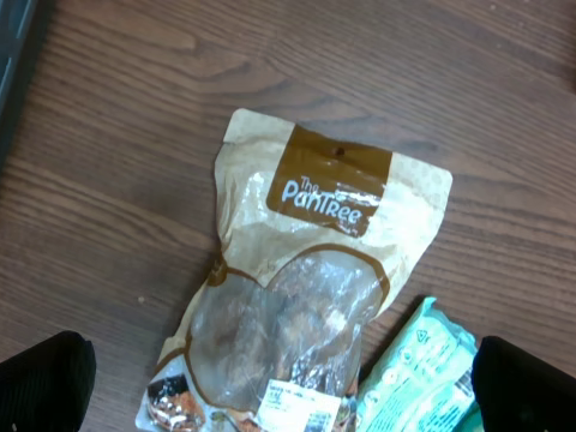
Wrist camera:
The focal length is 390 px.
Of the spot at pixel [225, 377] and the spot at pixel [471, 63], the one nearer the lens is the spot at pixel [225, 377].
The camera is separated from the spot at pixel [127, 293] by 27.0 centimetres.
The spot at pixel [486, 42] lies at roughly 28.7 centimetres from the camera.
The 3D distance between the spot at pixel [486, 42] and the spot at pixel [328, 377] comes to 26.3 centimetres.
Measured from the camera, the spot at pixel [33, 298] is 26.4 centimetres away.
